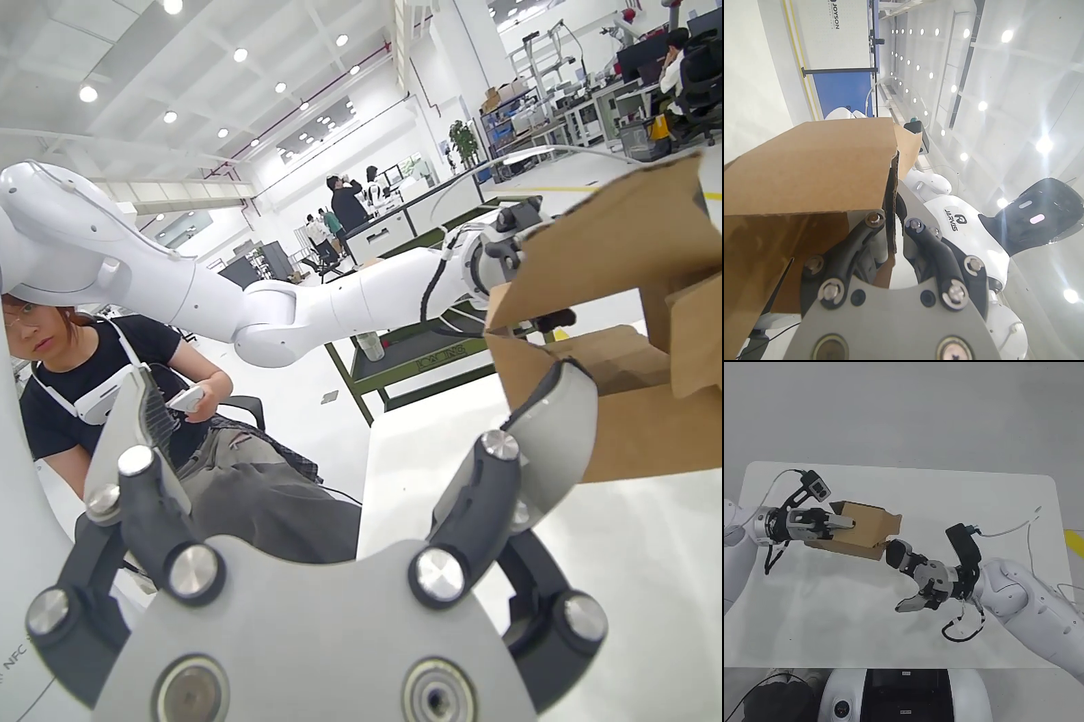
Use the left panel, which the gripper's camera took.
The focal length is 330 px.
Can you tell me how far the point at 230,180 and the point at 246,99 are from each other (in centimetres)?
139.8

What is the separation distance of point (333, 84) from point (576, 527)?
24.042 feet

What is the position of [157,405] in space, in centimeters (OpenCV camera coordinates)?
(-6.6, 1.4, 9.8)

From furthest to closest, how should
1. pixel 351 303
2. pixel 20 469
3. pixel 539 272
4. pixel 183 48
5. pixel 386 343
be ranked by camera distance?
pixel 183 48
pixel 386 343
pixel 351 303
pixel 20 469
pixel 539 272

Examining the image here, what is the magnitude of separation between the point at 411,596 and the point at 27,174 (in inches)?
16.99

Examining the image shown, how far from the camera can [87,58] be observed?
2978 millimetres

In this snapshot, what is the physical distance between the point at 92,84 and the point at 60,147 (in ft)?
3.589

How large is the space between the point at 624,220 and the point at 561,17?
7.203 m

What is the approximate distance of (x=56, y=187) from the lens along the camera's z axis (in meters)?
0.267

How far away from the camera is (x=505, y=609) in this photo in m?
0.308

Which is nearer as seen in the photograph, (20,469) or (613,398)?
(613,398)

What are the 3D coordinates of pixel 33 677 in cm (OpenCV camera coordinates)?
(-23.8, 23.5, 19.4)

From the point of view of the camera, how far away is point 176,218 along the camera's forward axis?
5.430m

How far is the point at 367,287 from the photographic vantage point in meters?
0.386

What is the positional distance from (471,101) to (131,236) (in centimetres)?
630.9

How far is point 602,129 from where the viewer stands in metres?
4.076

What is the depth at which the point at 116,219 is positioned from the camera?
30.8 cm

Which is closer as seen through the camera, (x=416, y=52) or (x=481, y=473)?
(x=481, y=473)

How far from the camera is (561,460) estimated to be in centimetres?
8.3

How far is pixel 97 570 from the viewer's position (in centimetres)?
6.4

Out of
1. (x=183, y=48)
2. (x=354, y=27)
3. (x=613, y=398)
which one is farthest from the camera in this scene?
(x=354, y=27)

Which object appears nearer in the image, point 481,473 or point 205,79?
point 481,473

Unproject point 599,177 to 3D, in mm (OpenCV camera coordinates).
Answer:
(2465, -1891, 3384)
